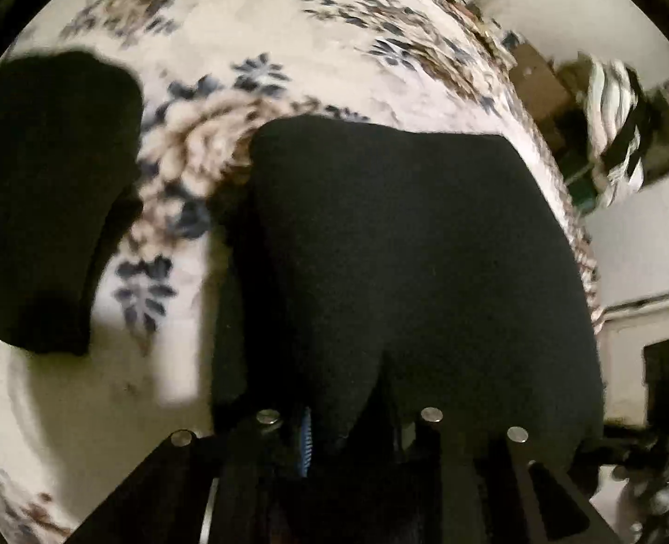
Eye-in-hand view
**How do the point at (339, 389) and the point at (124, 142) compare, which is closer to the camera?**
the point at (339, 389)

**Is the point at (192, 398) further back in the scene than the point at (319, 423)?**
yes

**How far away does the point at (162, 336) sit from the point where this was shot? No need to be exact.**
131 millimetres

**depth of the point at (383, 230)
No need to be exact.**
142 millimetres

**Find the depth of the point at (359, 222). No need to be exact.**
138 millimetres

